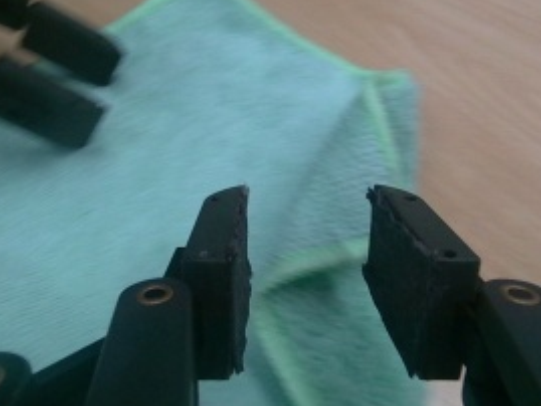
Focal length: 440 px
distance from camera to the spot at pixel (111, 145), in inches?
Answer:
approx. 7.4in
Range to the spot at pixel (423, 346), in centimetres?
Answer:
approx. 7.6cm
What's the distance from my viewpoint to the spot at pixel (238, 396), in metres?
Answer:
approx. 0.129m
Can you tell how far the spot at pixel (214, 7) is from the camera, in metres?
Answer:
approx. 0.243m
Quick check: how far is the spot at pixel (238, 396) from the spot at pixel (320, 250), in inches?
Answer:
approx. 2.0in
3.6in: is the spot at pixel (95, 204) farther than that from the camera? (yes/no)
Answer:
yes
